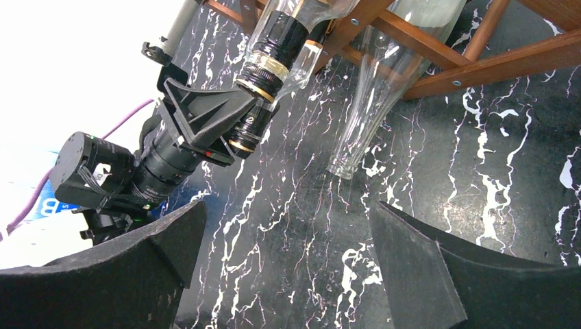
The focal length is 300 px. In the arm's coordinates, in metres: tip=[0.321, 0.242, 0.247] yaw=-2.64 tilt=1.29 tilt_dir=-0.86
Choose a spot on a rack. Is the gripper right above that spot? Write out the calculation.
Rack: pixel (551, 54)
Where the gripper would land: (406, 242)
Gap right in the image ≈ 0.133 m
Gap up in the image ≈ 0.087 m
Image right, in the arm's axes = (cos(yaw), sin(yaw)) = (cos(-2.64), sin(-2.64)) = (-0.877, -0.481)
Image up, in the arm's axes = (-sin(yaw), cos(yaw)) = (0.481, -0.877)
Move = gap right · image right + gap up · image up = 0.133 · (-0.877, -0.481) + 0.087 · (0.481, -0.877) = (-0.075, -0.140) m
Target = tip + move = (0.321, 0.242) + (-0.075, -0.140) = (0.246, 0.102) m
Length of the move = √((-0.075)² + (-0.140)²) = 0.159 m
Lined up (within 0.02 m)? 0.159 ≥ 0.02, so no
